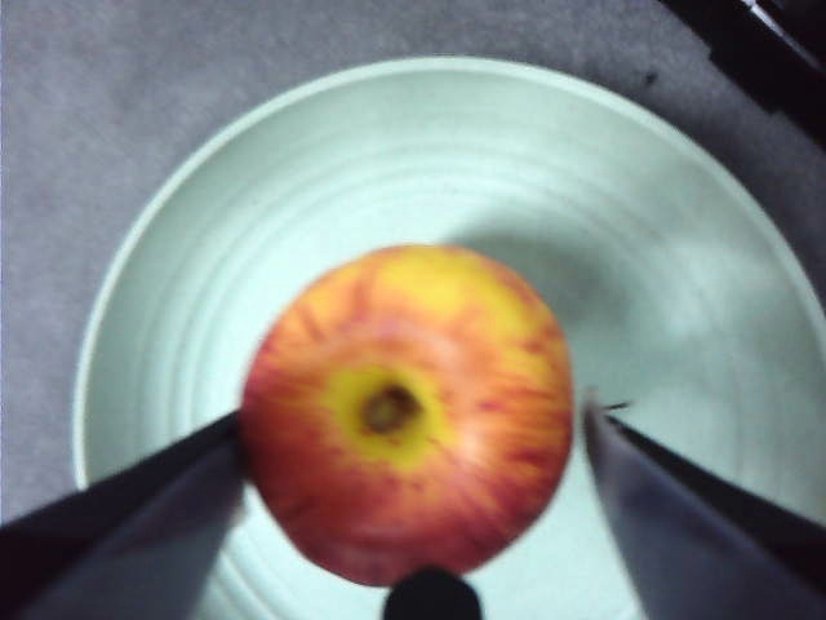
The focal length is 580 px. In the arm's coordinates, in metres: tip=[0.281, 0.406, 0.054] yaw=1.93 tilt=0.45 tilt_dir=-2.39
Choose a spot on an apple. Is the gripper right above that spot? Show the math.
Apple: pixel (405, 412)
Where the gripper would land: (422, 420)
Error right in the image ≈ 0.000 m
Error up in the image ≈ 0.005 m
Image right, in the arm's axes = (cos(yaw), sin(yaw)) = (cos(1.93), sin(1.93)) = (-0.352, 0.936)
Image up, in the arm's axes = (-sin(yaw), cos(yaw)) = (-0.936, -0.352)
Move = error right × image right + error up × image up = 0.000 × (-0.352, 0.936) + 0.005 × (-0.936, -0.352) = (-0.005, -0.002) m
New position = tip + move = (0.281, 0.406) + (-0.005, -0.002) = (0.276, 0.404) m
Distance to move = √((-0.005)² + (-0.002)²) = 0.005 m
Lined up (within 0.02 m)? 0.005 < 0.02, so yes
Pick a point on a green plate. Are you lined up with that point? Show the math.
Green plate: pixel (684, 302)
Where the gripper would land: (422, 420)
Error right in the image ≈ 0.064 m
Error up in the image ≈ 0.029 m
Image right, in the arm's axes = (cos(yaw), sin(yaw)) = (cos(1.93), sin(1.93)) = (-0.352, 0.936)
Image up, in the arm's axes = (-sin(yaw), cos(yaw)) = (-0.936, -0.352)
Move = error right × image right + error up × image up = 0.064 × (-0.352, 0.936) + 0.029 × (-0.936, -0.352) = (-0.050, 0.050) m
New position = tip + move = (0.281, 0.406) + (-0.050, 0.050) = (0.231, 0.456) m
Distance to move = √((-0.050)² + 0.050²) = 0.071 m
Lined up (within 0.02 m)? 0.071 ≥ 0.02, so no
